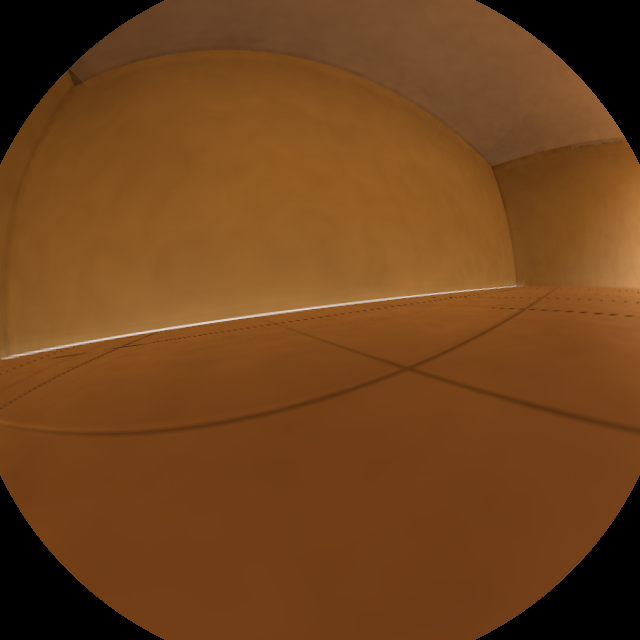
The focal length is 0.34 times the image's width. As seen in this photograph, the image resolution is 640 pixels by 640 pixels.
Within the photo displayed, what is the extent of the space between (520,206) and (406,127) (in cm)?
382.9

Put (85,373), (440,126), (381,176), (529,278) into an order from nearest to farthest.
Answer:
(85,373), (381,176), (440,126), (529,278)

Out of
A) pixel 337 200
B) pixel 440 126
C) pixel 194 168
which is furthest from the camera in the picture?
pixel 440 126

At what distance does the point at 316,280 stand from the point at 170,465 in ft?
4.80

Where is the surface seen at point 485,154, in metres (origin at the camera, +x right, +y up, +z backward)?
(3.911, 3.911, -2.875)

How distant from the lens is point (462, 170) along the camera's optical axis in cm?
245.6

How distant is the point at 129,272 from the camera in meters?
0.95

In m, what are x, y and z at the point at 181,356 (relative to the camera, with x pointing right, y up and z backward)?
(-0.246, -0.065, -0.322)

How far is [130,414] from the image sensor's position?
117 mm

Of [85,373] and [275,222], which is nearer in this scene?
[85,373]

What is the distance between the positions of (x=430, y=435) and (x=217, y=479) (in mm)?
107

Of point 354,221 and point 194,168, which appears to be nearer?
point 194,168

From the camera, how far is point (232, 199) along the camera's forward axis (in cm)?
120.1

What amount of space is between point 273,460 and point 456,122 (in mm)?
5012

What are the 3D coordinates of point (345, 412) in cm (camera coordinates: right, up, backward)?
(1.7, -6.0, -12.9)

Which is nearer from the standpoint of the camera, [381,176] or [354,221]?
[354,221]

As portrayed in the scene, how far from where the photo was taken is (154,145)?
870 millimetres

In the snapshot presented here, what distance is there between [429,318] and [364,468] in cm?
46.2

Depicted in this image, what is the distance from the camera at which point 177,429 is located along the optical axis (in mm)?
109

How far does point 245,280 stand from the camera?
4.235ft

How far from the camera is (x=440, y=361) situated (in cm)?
19.1

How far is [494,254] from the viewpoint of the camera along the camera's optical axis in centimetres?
290.1

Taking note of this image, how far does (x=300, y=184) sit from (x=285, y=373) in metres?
1.59
